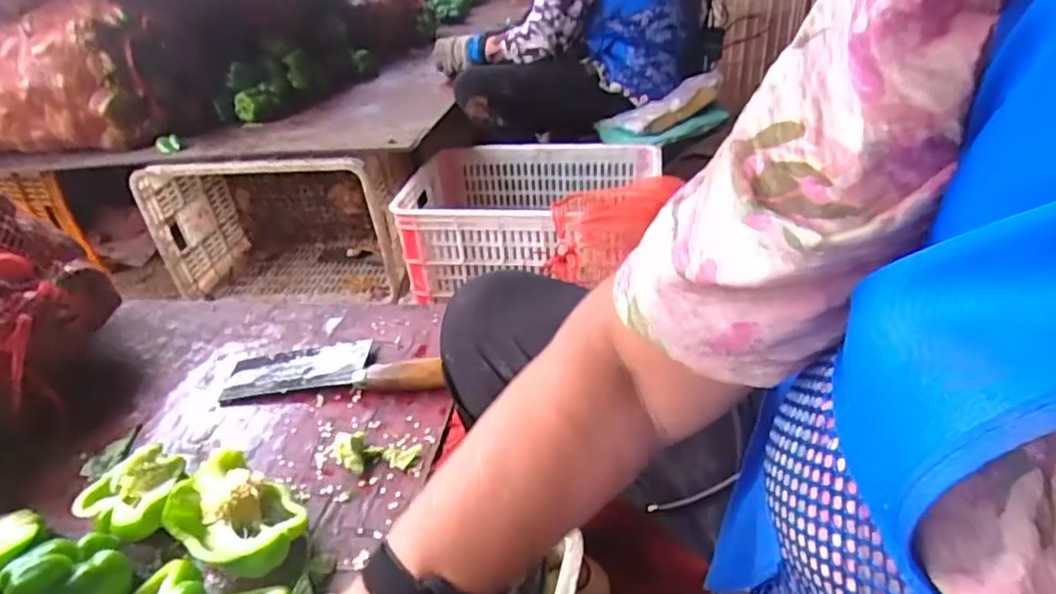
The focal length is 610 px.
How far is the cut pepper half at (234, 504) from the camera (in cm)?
47.5
